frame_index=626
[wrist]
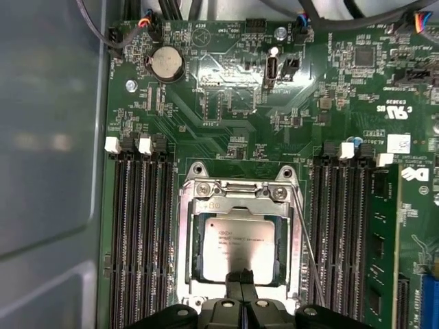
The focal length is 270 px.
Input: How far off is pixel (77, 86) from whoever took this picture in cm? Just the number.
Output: 15.0
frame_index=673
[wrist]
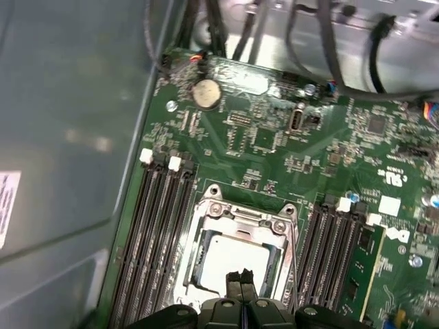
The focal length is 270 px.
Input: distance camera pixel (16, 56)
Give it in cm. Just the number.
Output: 8.8
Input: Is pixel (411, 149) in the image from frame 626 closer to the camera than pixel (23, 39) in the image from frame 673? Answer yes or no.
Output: No.
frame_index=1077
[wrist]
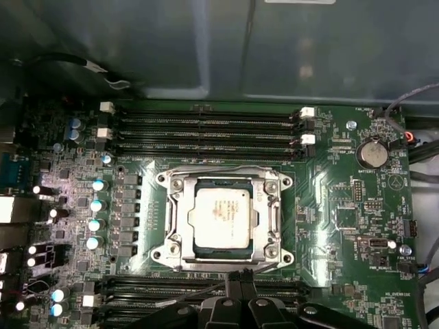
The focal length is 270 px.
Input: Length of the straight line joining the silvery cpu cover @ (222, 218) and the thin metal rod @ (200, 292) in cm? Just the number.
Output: 5.3
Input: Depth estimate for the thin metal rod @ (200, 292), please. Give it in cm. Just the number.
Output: 18.7
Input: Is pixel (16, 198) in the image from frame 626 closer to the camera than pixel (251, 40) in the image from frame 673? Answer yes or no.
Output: Yes.
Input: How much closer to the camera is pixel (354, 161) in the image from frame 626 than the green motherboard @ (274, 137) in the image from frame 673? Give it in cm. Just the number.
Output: 3.9
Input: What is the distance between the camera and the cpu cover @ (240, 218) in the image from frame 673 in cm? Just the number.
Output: 19.1
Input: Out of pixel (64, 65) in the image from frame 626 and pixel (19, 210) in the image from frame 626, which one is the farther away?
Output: pixel (64, 65) in the image from frame 626
